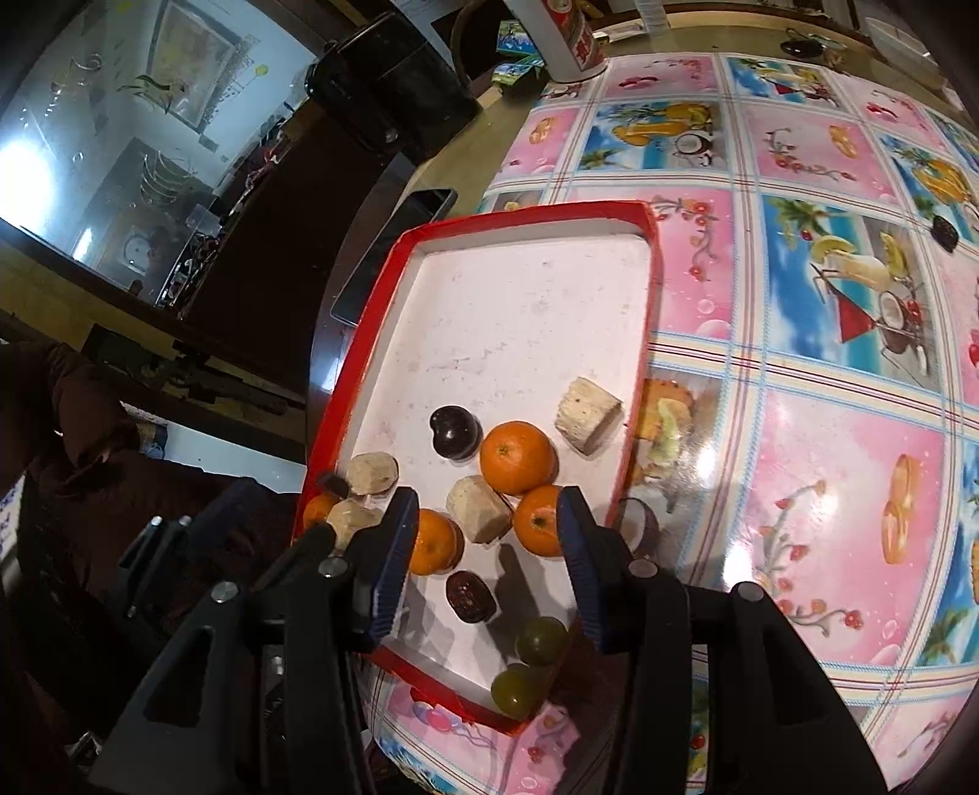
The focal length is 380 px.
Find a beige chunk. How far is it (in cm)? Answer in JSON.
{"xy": [477, 509], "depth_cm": 17.9}
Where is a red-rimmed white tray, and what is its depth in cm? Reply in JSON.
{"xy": [484, 313], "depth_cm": 24.9}
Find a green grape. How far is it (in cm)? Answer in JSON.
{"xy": [542, 641], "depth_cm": 14.7}
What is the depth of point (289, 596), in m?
0.065
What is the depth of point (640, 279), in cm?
20.2
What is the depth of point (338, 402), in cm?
26.4
